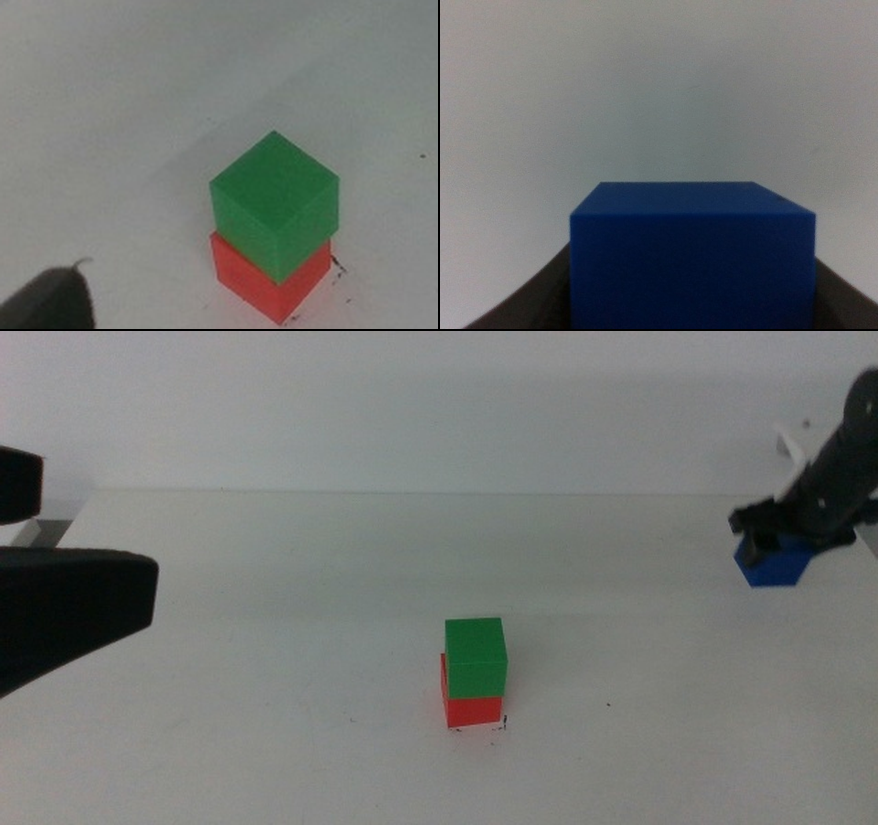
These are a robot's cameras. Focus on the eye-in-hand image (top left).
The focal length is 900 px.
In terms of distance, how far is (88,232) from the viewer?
0.602 meters

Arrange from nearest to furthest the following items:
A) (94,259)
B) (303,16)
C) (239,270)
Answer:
(239,270)
(94,259)
(303,16)

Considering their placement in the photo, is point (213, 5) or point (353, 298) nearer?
point (353, 298)

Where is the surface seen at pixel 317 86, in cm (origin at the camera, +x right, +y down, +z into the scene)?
(7.1, -5.6, 64.7)

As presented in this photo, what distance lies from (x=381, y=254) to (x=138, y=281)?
5.93 inches

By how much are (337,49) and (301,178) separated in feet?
0.711

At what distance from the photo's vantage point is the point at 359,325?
1.749 feet

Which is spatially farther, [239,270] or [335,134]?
[335,134]

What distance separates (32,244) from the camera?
60.3 centimetres

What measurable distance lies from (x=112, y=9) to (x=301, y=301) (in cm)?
30.2

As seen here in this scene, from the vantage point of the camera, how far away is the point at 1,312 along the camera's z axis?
0.352 ft

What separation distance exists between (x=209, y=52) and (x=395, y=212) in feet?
0.649

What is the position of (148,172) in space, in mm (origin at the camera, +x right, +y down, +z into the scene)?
(-47, 5, 624)

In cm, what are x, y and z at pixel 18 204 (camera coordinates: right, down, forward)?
(-13.0, 2.5, 62.5)

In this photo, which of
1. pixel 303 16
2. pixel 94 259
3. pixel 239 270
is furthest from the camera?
pixel 303 16

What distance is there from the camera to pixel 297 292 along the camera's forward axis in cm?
53.3

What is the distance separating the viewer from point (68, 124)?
66.0cm

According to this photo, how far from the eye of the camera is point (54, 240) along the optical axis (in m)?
0.603

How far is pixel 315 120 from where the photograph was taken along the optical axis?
0.629 meters

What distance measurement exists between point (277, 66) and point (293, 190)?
0.691 ft

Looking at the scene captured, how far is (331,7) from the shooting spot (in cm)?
69.2

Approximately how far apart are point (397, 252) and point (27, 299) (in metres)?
0.469

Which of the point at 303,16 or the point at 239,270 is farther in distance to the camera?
the point at 303,16
